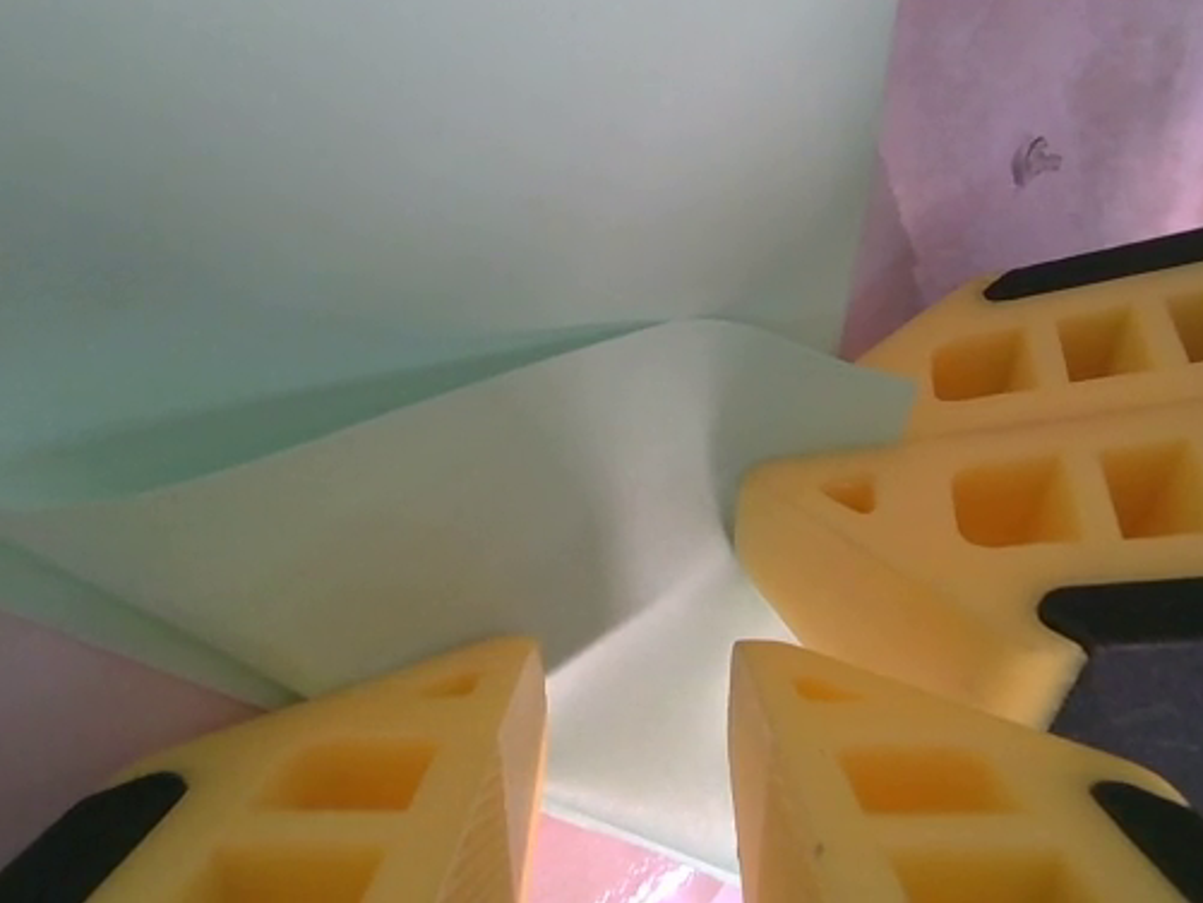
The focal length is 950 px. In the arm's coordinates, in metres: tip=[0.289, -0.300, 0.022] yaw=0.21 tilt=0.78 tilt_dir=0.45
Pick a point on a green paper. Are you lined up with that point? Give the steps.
Green paper: at (354, 111)
Spot straight below the gripper: (588, 650)
Offset right in the picture: about -0.021 m
Offset up in the picture: about 0.056 m
Picture right, in the arm's axes = (cos(yaw), sin(yaw)) = (cos(0.21), sin(0.21)) = (0.978, 0.208)
Picture up, in the arm's axes = (-sin(yaw), cos(yaw)) = (-0.208, 0.978)
Move = offset right * picture right + offset up * picture up = -0.021 * (0.978, 0.208) + 0.056 * (-0.208, 0.978) = (-0.032, 0.050) m
Target = tip + move = (0.289, -0.300) + (-0.032, 0.050) = (0.257, -0.250) m
Length of the move = sqrt((-0.032)^2 + 0.050^2) = 0.059 m
Lined up (within 0.02 m)? 0.059 >= 0.02, so no
